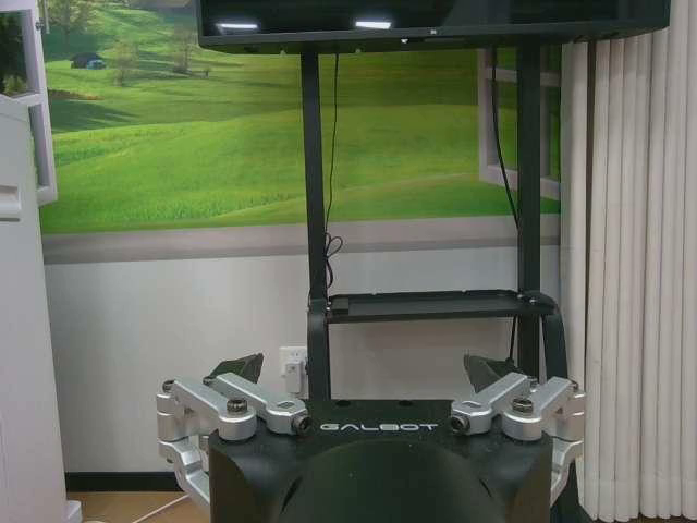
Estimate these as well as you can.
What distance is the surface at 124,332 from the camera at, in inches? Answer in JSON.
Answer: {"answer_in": 48}
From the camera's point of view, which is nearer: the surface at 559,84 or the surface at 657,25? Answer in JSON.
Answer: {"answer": "surface at 657,25"}
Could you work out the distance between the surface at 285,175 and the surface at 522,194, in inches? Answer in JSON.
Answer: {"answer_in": 24}
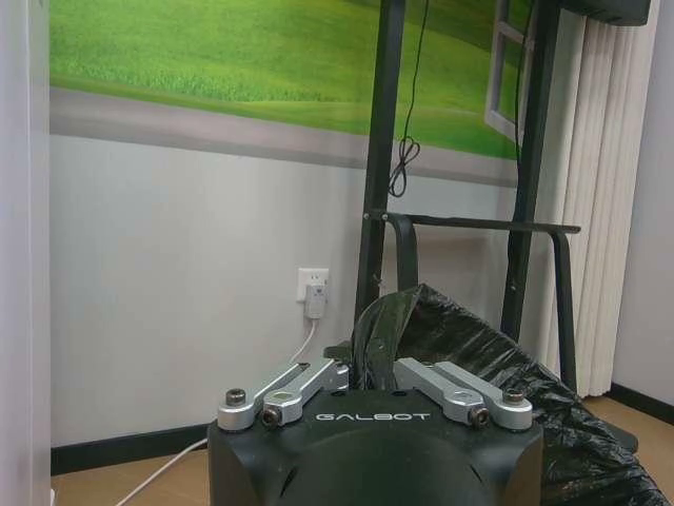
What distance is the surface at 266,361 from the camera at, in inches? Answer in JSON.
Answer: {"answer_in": 41}
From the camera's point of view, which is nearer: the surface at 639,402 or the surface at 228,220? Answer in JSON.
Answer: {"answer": "surface at 228,220"}
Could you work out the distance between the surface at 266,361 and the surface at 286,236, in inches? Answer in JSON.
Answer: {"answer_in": 12}
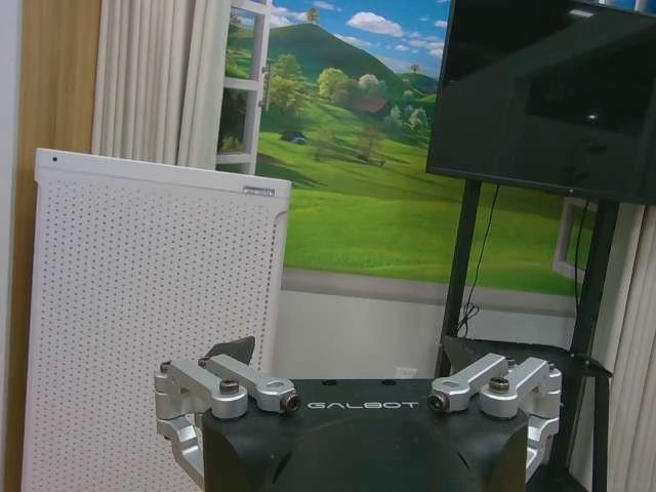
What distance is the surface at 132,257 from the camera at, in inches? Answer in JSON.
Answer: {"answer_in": 36}
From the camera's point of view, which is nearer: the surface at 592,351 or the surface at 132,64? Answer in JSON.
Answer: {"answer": "surface at 132,64"}
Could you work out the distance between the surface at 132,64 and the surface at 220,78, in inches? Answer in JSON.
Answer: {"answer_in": 10}
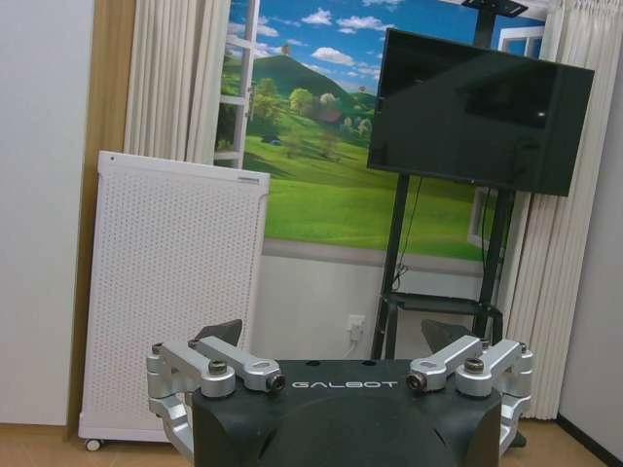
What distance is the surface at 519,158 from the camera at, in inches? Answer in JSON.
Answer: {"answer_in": 67}
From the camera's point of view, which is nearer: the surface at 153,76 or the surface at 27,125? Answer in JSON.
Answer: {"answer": "surface at 27,125"}
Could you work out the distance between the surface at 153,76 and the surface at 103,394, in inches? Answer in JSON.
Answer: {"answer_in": 49}
